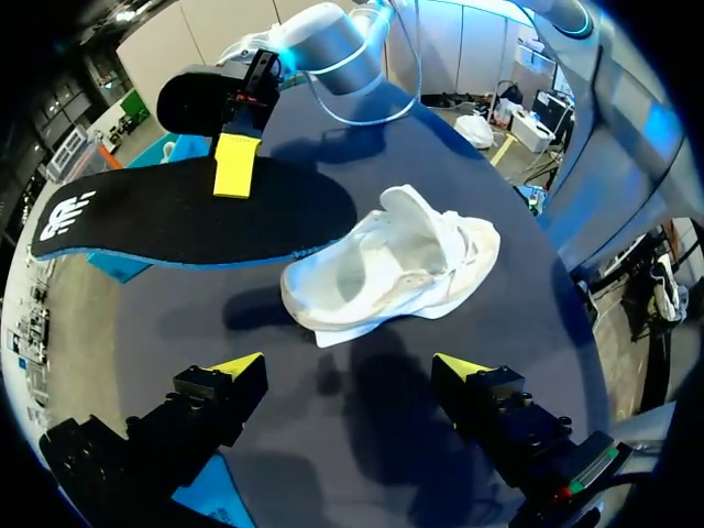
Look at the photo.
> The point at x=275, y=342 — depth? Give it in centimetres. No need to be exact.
30 cm
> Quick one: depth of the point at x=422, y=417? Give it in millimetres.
235 mm
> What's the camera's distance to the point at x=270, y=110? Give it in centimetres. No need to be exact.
16 cm
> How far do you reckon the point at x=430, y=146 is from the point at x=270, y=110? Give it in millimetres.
388 mm
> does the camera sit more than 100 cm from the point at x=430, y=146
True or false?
false
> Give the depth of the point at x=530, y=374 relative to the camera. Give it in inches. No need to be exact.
9 in
